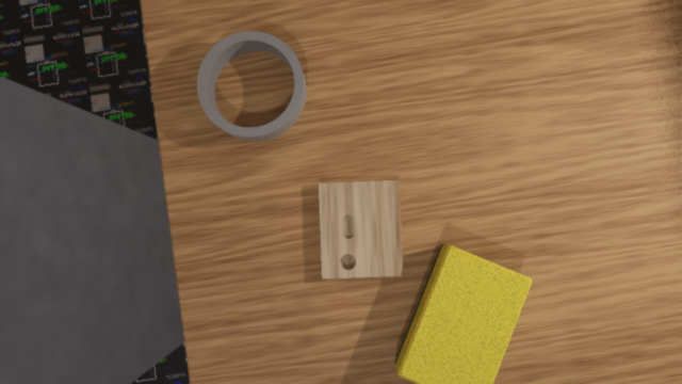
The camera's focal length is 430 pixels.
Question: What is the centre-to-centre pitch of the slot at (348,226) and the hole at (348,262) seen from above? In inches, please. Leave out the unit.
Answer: 1.2

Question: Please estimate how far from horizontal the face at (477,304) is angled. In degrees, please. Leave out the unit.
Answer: 0

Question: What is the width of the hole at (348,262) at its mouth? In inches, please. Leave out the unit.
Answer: 0.5

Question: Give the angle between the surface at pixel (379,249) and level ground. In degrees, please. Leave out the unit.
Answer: 0

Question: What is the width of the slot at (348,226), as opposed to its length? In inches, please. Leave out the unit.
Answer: 0.4

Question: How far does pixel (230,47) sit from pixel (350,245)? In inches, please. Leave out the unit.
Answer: 7.9

